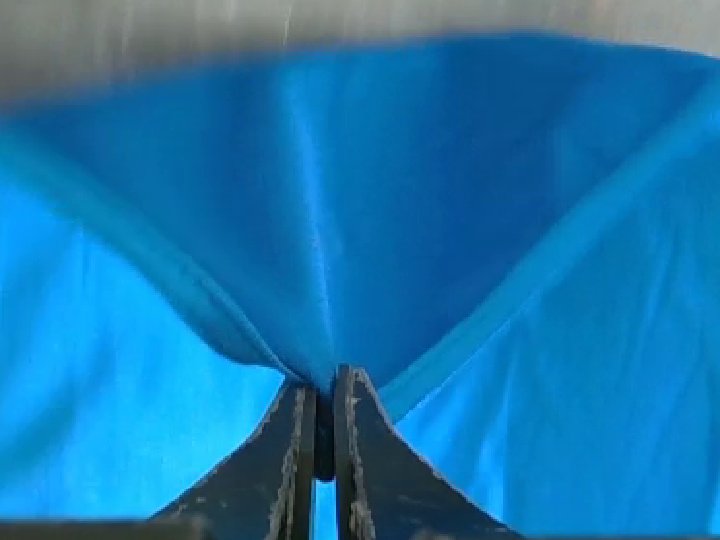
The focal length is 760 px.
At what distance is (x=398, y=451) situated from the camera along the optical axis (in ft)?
0.33

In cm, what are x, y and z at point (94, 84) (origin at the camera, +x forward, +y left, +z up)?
(21.9, 7.7, 5.4)

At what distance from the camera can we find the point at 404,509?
0.266 ft

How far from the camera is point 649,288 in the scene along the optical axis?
418mm

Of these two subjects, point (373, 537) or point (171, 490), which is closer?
point (373, 537)

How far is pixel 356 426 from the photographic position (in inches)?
4.32

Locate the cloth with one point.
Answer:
[344,208]

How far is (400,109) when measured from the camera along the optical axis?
285 millimetres

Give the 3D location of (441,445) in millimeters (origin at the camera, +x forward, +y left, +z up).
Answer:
(335, -36, -78)

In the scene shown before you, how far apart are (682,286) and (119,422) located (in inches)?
12.77

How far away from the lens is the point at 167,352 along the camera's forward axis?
24.8cm

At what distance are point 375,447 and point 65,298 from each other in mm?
156

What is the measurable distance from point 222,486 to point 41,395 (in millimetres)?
161

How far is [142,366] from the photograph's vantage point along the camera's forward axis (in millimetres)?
244

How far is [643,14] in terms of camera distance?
0.37 meters

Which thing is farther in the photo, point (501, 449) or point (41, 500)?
point (501, 449)

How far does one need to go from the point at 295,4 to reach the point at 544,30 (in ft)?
0.41
